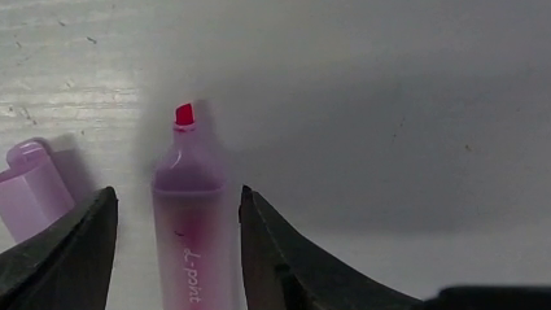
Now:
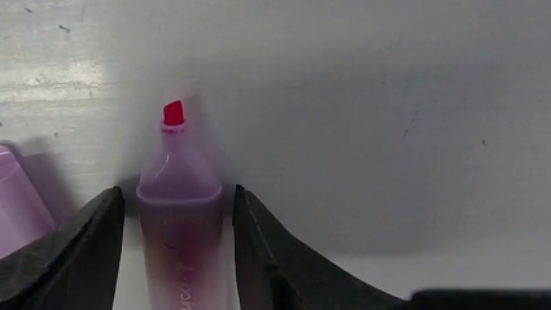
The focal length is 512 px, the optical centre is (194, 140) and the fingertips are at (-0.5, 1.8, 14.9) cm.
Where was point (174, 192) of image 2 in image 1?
[183, 185]
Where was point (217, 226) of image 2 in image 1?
[223, 216]
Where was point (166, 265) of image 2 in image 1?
[175, 251]
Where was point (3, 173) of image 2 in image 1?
[35, 165]
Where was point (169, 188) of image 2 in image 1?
[179, 181]
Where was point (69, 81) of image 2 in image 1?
[95, 85]
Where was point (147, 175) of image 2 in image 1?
[160, 169]
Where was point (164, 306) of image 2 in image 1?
[172, 290]
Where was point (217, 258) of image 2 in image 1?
[222, 246]
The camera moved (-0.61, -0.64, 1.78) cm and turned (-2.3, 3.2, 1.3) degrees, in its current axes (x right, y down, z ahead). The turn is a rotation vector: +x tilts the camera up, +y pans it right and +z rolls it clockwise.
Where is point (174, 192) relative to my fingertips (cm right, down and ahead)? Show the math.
Match in image 1: (183, 185)
Lens distortion: small
With the camera's turn undone = (183, 185) rotated by (2.3, -3.2, -1.3) degrees = (155, 165)
Parallax in y = 165 - 192 = -27 px
Pixels from centre = 165 - 140 = 25 px
Depth = (focal length · move down - pixels from centre · move ahead) / parallax = (512 · (-0.64) - 25 · 1.78) / (-27) = (-327.68 - 44.5) / (-27) = -372.18 / (-27) = 13.8 cm
Right of the camera = (x - centre x) · depth / focal length = (174 - 194) · 13.8 / 512 = -0.5 cm
Down from the camera = (y - centre y) · depth / focal length = (192 - 140) · 13.8 / 512 = 1.4 cm
From the fingertips = (right, down, depth) - fingertips = (-0.5, 1.4, 13.8) - (-0.5, 1.8, 14.9) = (0.0, -0.4, -1.1) cm
Between the fingers? maybe
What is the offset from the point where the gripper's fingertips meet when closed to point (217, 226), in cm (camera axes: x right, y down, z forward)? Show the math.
Match in image 1: (223, 216)
Lens distortion: small
With the camera's turn undone = (223, 216) rotated by (2.3, -3.2, -1.3) degrees = (196, 195)
Parallax in y = 195 - 226 = -31 px
Pixels from centre = 195 - 140 = 55 px
Depth = (focal length · move down - pixels from centre · move ahead) / parallax = (512 · (-0.64) - 55 · 1.78) / (-31) = (-327.68 - 97.9) / (-31) = -425.58 / (-31) = 13.7 cm
Right of the camera = (x - centre x) · depth / focal length = (217 - 194) · 13.7 / 512 = 0.6 cm
Down from the camera = (y - centre y) · depth / focal length = (226 - 140) · 13.7 / 512 = 2.3 cm
From the fingertips = (right, down, depth) - fingertips = (0.6, 2.3, 13.7) - (-0.5, 1.8, 14.9) = (1.1, 0.5, -1.2) cm
Between the fingers? yes
